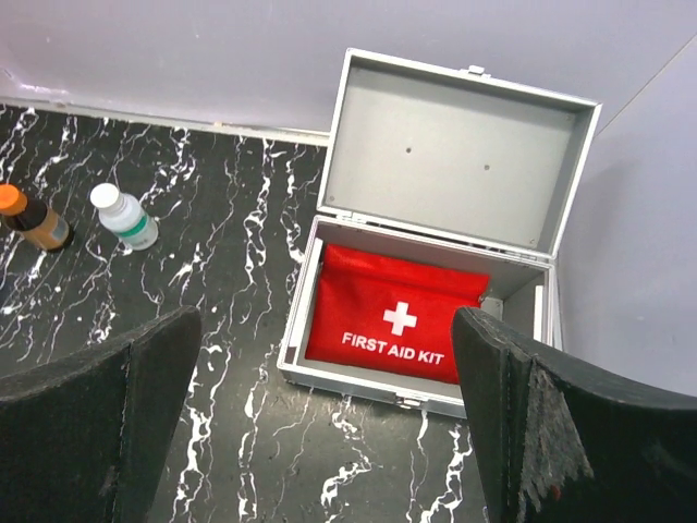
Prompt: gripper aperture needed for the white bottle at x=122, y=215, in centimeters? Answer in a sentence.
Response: Measured across, the white bottle at x=122, y=215 comes to 4.3 centimeters.

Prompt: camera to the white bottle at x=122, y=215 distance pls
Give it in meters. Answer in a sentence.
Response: The white bottle at x=122, y=215 appears at a camera distance of 0.471 meters.

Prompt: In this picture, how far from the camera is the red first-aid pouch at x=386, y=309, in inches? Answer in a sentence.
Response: Along the camera's viewing axis, the red first-aid pouch at x=386, y=309 is 18.9 inches out.

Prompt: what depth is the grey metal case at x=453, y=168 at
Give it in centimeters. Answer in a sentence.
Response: The camera is separated from the grey metal case at x=453, y=168 by 45.9 centimeters.

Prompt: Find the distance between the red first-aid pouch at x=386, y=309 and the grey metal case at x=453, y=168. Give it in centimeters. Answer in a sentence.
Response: Measured in 3D, the distance from the red first-aid pouch at x=386, y=309 to the grey metal case at x=453, y=168 is 17.1 centimeters.

